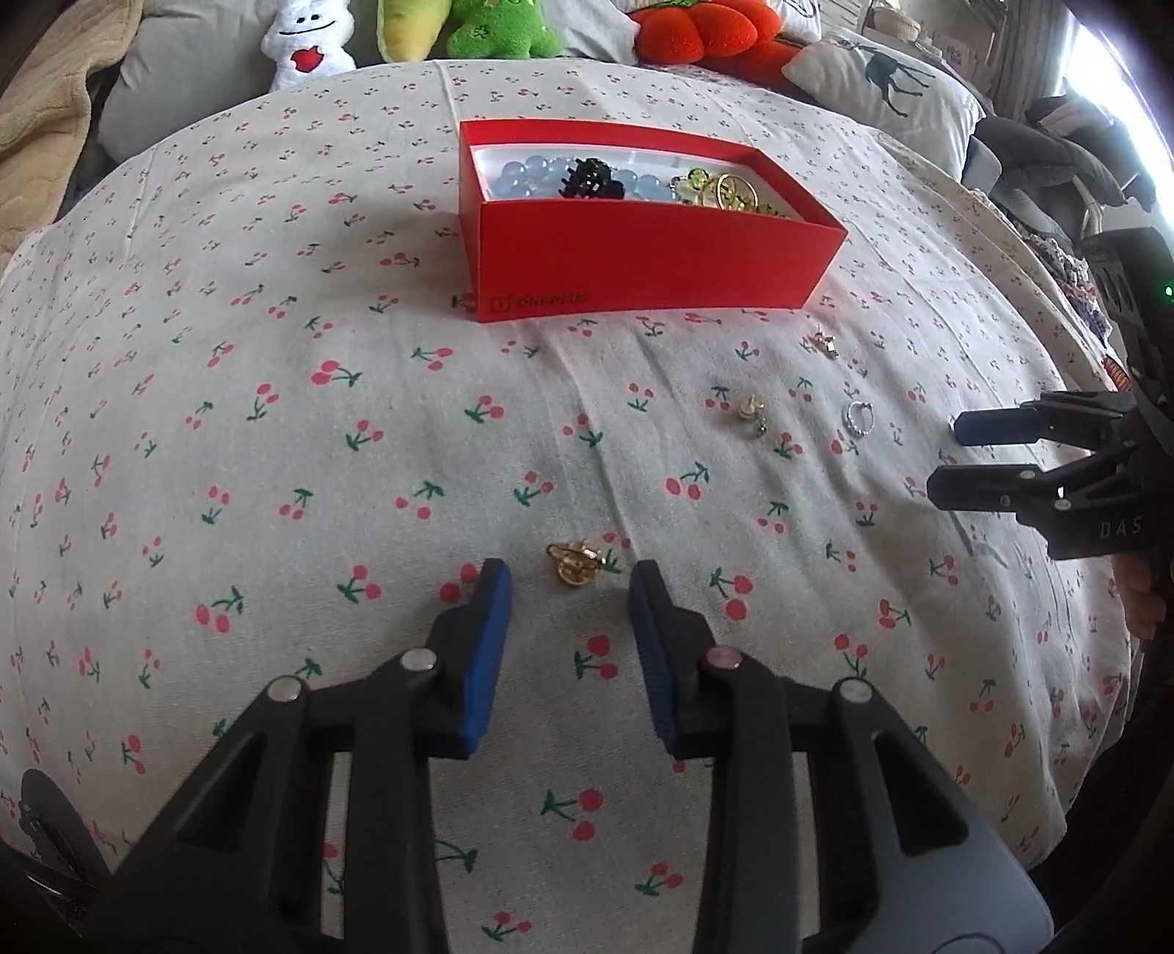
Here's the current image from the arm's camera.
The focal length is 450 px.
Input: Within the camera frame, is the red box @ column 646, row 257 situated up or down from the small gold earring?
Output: Up.
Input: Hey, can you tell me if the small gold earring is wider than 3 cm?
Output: No.
